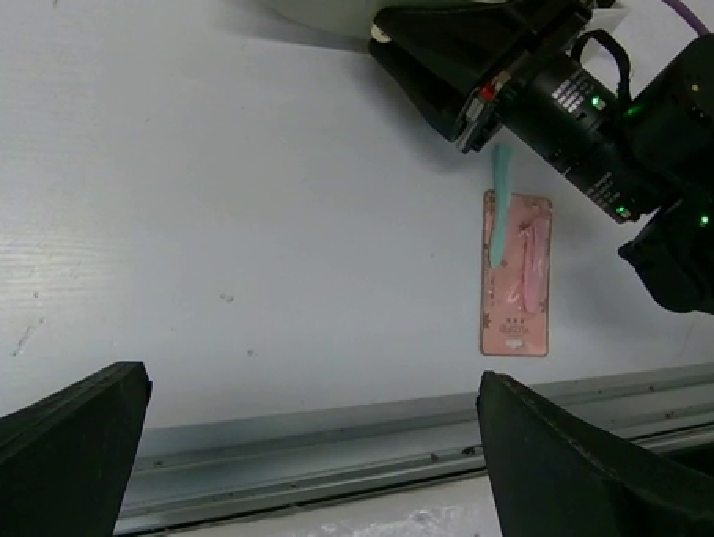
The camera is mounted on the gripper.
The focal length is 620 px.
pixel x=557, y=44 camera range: 392 millimetres.
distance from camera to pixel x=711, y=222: 379 millimetres.
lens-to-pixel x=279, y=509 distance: 432 millimetres.
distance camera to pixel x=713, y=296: 395 millimetres.
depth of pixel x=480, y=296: 501 millimetres.
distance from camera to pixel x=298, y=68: 449 millimetres.
